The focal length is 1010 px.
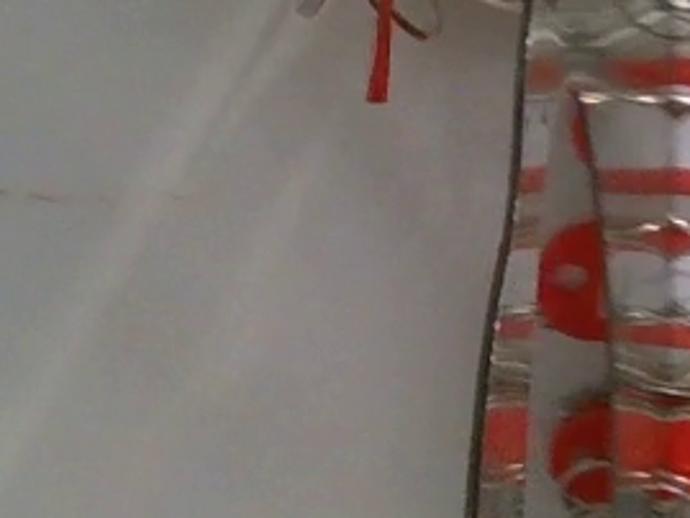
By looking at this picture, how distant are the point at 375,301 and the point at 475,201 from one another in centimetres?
2.5

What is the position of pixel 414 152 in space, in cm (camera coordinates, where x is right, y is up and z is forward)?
(1.1, 1.7, 15.7)

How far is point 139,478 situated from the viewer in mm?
194

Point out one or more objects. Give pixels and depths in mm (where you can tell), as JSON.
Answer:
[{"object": "keys", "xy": [678, 293], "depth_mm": 163}, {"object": "keyring", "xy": [681, 444]}]

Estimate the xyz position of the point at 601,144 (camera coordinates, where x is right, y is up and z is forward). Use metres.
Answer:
(0.039, 0.018, 0.152)

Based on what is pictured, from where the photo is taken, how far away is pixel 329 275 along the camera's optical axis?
6.68 inches

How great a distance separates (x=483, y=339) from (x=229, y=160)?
52mm

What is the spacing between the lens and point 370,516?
197mm

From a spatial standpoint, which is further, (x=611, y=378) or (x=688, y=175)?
(x=611, y=378)

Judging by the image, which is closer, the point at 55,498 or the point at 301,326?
the point at 301,326

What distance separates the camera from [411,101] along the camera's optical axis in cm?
15.3

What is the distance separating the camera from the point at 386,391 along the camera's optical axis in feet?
0.594

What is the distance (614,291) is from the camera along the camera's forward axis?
16.4 cm

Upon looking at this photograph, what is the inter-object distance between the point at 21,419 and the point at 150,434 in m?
0.022

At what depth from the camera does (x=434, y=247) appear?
0.543 feet

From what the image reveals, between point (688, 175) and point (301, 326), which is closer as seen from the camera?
point (688, 175)

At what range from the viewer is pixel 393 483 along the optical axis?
19.3 centimetres

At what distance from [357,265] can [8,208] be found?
0.183 feet
